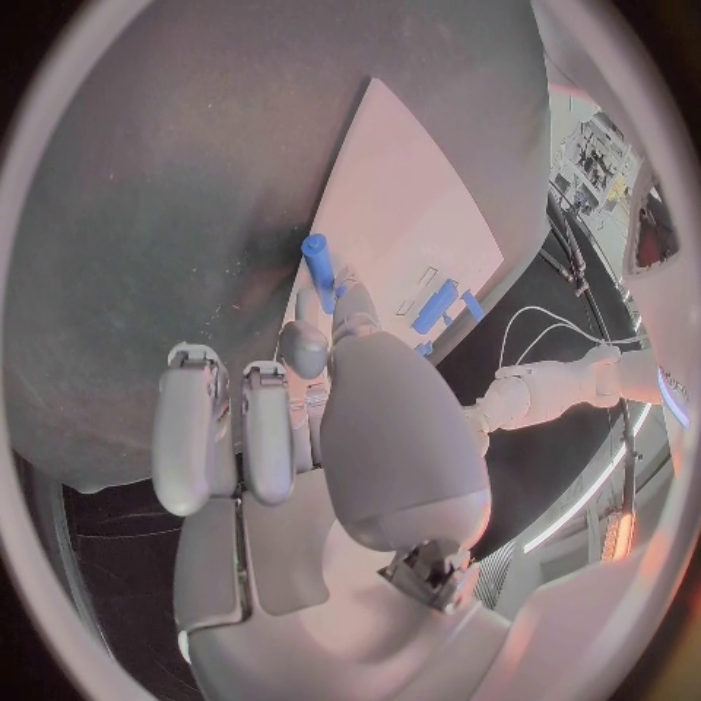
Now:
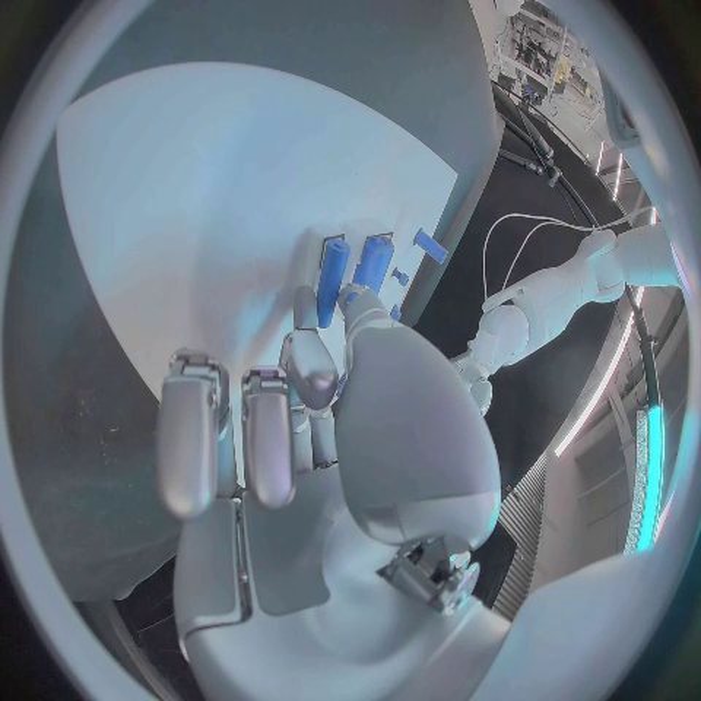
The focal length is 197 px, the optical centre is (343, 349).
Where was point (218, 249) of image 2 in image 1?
[386, 235]
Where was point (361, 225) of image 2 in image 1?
[441, 268]
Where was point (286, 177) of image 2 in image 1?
[428, 219]
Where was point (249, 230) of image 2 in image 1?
[401, 235]
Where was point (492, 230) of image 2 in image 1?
[517, 315]
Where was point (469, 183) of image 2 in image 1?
[509, 267]
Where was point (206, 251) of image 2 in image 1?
[381, 232]
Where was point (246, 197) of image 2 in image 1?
[410, 218]
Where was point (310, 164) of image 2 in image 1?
[439, 218]
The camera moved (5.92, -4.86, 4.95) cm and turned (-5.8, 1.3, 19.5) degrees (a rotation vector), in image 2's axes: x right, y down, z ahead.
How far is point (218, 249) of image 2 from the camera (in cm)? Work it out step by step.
Match in image 1: (386, 235)
Lens distortion: too large to triangulate
Depth by eye: about 7.5 cm
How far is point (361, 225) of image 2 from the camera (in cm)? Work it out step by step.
Match in image 1: (441, 268)
Lens distortion: too large to triangulate
Depth by eye: about 14.5 cm
